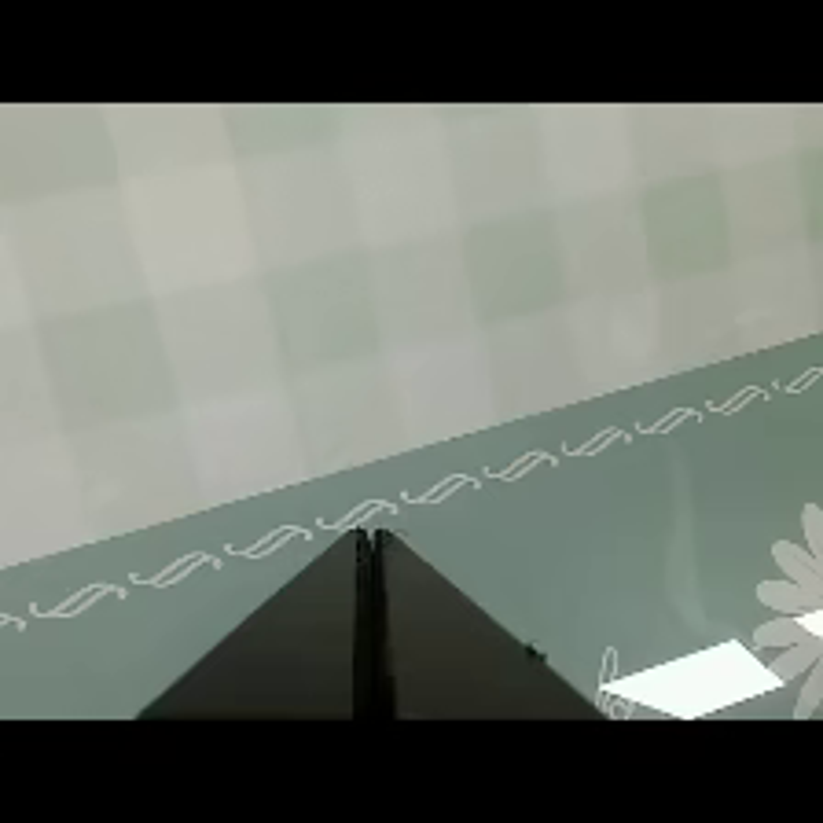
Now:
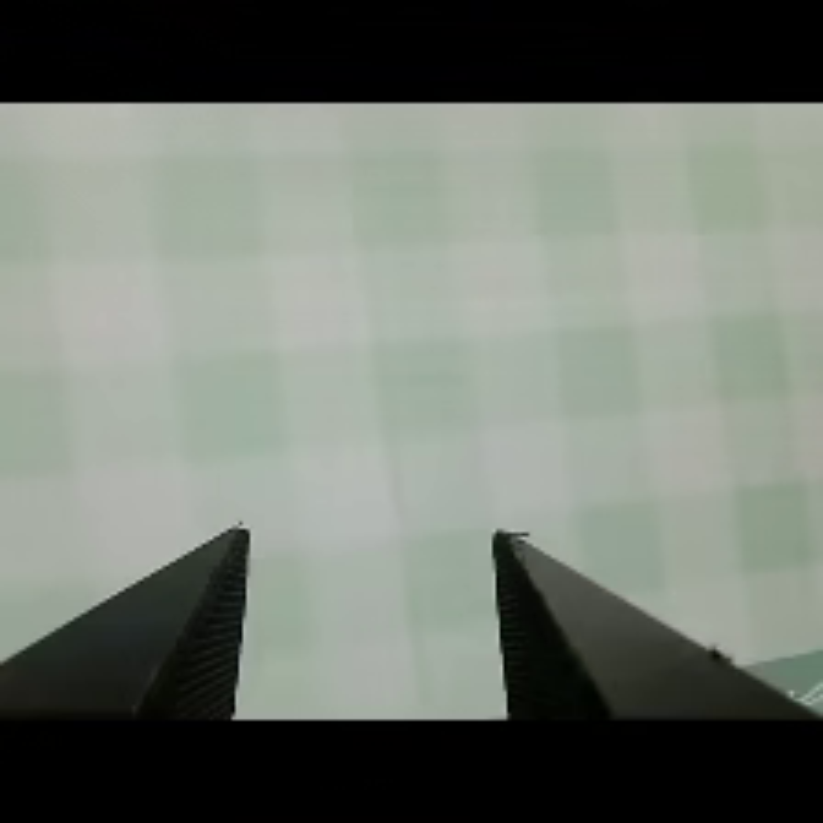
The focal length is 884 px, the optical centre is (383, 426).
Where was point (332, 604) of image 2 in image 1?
[194, 347]
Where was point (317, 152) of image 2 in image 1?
out of view
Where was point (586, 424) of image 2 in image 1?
[462, 124]
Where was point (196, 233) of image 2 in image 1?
out of view
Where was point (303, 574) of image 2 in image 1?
[156, 318]
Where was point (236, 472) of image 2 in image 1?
[62, 209]
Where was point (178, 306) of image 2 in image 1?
out of view
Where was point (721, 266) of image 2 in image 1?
out of view
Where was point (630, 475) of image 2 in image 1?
[517, 180]
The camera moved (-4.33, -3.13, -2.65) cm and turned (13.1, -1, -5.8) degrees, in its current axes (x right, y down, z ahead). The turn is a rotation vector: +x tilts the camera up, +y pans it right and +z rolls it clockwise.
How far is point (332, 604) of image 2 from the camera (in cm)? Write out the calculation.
Match in image 1: (194, 347)
Lens distortion: small
With the camera's turn undone = (194, 347) rotated by (-13.1, 1, 5.8) degrees = (208, 532)
Shift in x = 208 - 332 = -124 px
Pixels from centre = 208 - 383 = -175 px
Depth = (focal length * move right - pixels from centre * move ahead) / shift = (884 * (-4.33) - (-175) * (-2.65)) / (-124) = (-3827.72 - 463.75) / (-124) = -4291.47 / (-124) = 34.6 cm
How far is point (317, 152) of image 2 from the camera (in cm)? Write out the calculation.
Match in image 1: out of view, so can't triangulate
Depth by eye: about 35.3 cm
